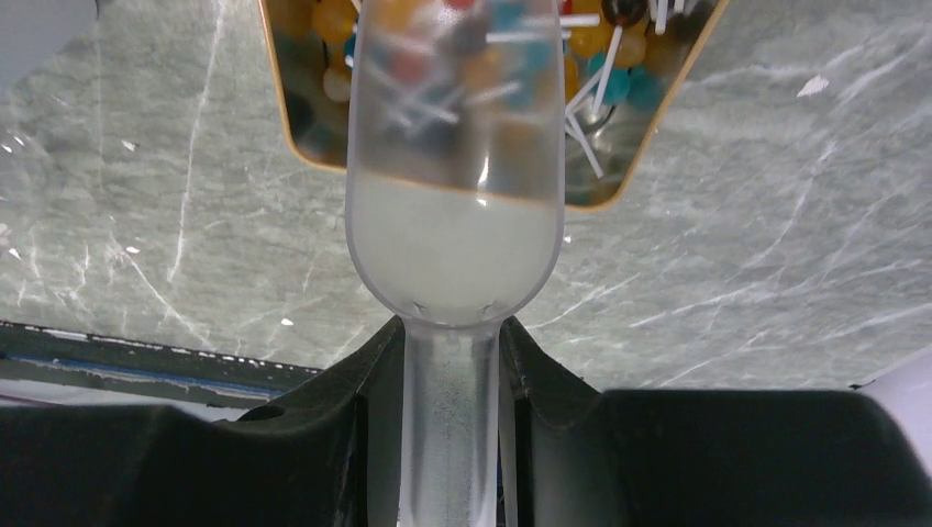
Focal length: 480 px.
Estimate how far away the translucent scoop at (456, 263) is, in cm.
13.0
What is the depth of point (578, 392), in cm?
8.3
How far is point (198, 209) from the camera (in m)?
0.261
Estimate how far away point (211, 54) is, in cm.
18.8
